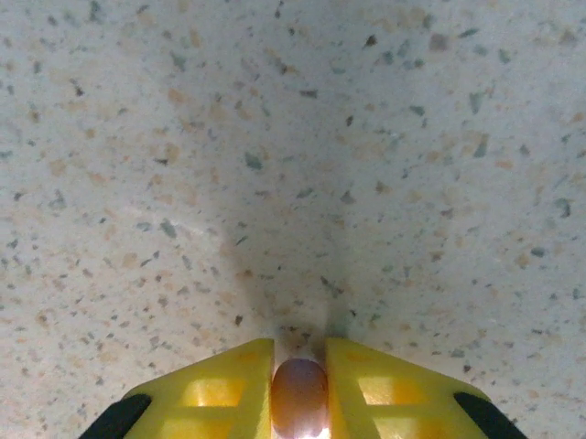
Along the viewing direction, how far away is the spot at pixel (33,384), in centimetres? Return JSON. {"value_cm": 11.2}
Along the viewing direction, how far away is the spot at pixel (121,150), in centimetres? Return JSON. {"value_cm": 7.7}
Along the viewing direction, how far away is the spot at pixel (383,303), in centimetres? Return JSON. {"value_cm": 8.5}
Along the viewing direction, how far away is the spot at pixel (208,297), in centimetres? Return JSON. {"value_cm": 9.0}
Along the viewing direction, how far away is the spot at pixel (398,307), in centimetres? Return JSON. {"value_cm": 8.5}
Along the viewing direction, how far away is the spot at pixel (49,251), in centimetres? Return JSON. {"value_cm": 9.0}
